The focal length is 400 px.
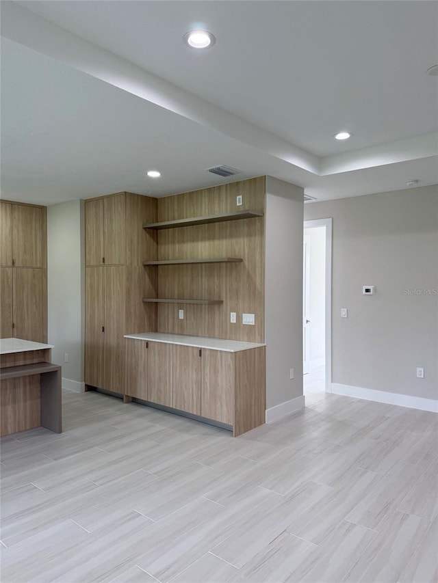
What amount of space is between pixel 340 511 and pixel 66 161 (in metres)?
3.65

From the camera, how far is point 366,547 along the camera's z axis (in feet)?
7.24

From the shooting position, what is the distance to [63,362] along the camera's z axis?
5793 mm

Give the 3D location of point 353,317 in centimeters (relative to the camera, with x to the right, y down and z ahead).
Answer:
(176, 34, 528)

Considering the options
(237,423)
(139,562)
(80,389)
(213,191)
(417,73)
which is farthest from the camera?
(80,389)

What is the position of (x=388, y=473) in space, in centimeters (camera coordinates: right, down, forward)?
(130, 140, 310)

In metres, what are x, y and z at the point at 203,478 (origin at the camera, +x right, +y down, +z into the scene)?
(-0.12, 1.40, 3.02)

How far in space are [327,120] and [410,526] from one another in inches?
116

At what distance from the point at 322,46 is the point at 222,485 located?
9.54 feet

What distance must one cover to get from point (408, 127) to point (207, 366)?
110 inches

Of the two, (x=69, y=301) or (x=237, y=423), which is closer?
(x=237, y=423)

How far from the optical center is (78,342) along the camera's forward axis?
555 cm

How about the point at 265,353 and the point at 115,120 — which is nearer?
the point at 115,120

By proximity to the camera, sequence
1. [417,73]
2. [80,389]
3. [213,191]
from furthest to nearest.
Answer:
1. [80,389]
2. [213,191]
3. [417,73]

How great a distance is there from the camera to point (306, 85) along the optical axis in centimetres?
269

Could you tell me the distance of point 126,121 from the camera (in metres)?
2.83

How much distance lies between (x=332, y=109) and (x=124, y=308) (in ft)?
10.4

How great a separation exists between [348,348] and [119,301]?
3028 mm

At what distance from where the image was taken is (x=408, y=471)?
10.3ft

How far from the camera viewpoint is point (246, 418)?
12.9 feet

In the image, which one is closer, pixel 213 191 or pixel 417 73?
pixel 417 73

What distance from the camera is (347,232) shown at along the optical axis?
533 cm

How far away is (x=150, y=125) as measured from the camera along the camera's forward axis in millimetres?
2906
